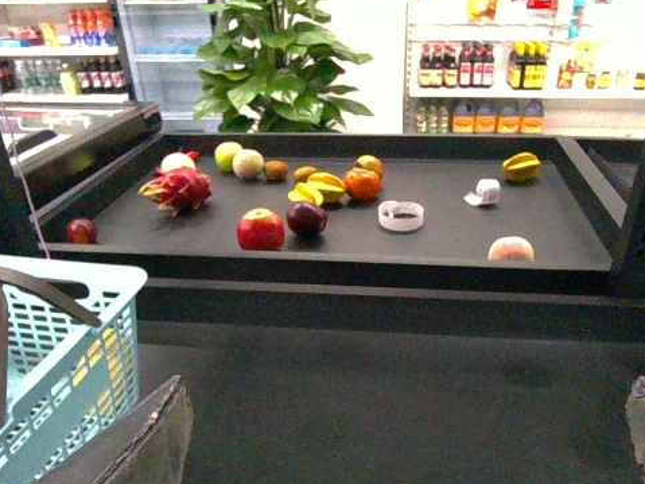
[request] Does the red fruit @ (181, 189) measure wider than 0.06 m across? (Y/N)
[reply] Y
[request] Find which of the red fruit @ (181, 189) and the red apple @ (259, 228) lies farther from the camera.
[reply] the red fruit
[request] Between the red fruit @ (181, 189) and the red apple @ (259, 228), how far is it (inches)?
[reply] approximately 11.1 in
